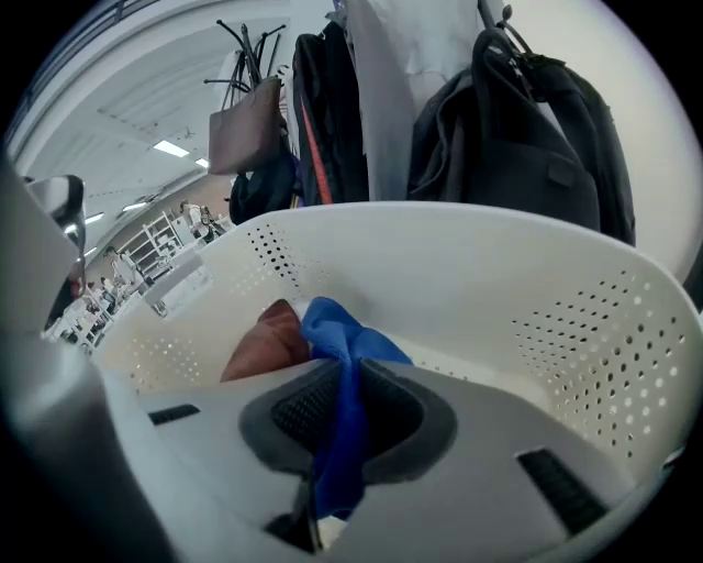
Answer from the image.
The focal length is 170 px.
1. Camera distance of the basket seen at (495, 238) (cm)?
Close to 6.5 cm.
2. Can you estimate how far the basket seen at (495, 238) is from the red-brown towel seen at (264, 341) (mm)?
Just about 183 mm.
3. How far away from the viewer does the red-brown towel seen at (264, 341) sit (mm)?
135 mm.
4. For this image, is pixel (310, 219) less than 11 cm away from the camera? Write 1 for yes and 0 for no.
0
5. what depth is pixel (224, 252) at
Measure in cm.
Estimated at 15.6 cm.
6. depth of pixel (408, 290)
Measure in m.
Roughly 0.124 m.
